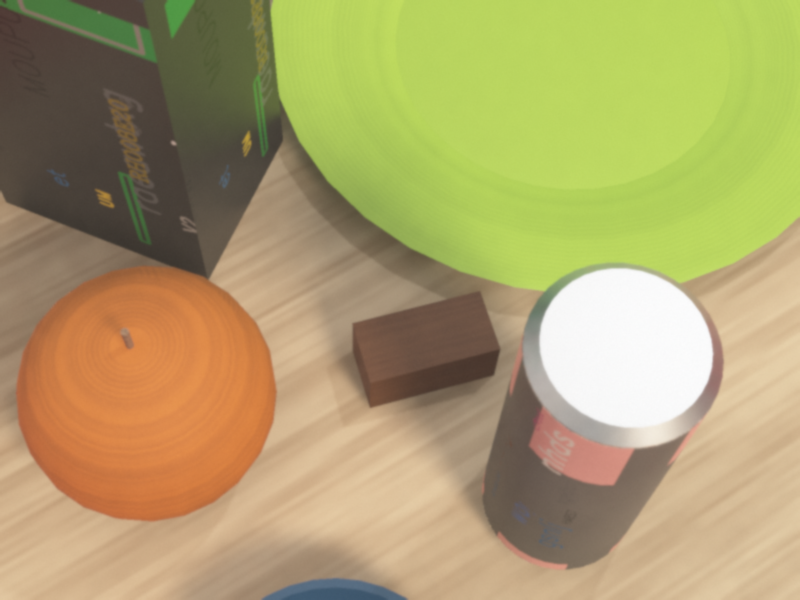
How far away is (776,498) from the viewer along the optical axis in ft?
1.517

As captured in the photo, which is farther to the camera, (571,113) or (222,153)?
(571,113)

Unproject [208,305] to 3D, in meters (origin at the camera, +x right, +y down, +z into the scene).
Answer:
(-0.061, 0.002, 0.413)

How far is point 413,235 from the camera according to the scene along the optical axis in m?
0.487

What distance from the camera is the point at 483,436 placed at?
1.540 ft

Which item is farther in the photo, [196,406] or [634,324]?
[196,406]

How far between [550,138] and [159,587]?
229 mm

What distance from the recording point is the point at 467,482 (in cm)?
46.2

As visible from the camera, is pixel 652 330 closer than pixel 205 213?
Yes

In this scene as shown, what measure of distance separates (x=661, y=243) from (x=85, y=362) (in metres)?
0.220

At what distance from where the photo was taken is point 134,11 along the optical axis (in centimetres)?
35.0

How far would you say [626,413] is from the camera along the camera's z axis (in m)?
0.331

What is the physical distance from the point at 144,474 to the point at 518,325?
6.26 inches

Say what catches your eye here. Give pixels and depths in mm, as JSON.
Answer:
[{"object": "block", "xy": [425, 349], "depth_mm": 457}]

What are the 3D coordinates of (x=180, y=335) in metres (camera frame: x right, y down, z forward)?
(-0.067, 0.011, 0.401)

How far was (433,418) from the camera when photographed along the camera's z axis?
0.472 m

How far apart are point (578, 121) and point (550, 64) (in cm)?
2.9

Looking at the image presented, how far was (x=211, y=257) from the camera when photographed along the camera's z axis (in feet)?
1.592
